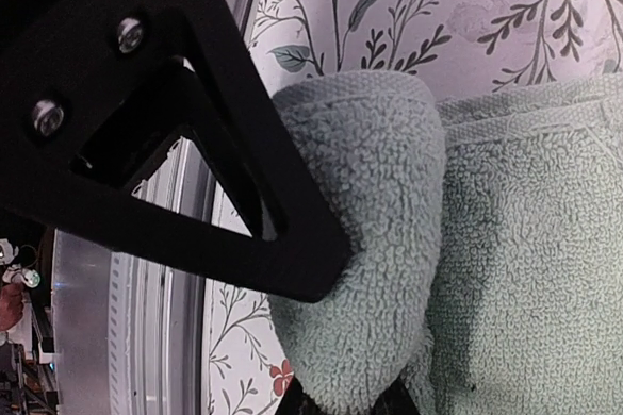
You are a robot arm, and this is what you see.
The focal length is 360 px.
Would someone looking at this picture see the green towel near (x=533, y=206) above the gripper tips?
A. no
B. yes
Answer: B.
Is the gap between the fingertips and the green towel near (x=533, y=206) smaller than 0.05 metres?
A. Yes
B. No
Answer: B.
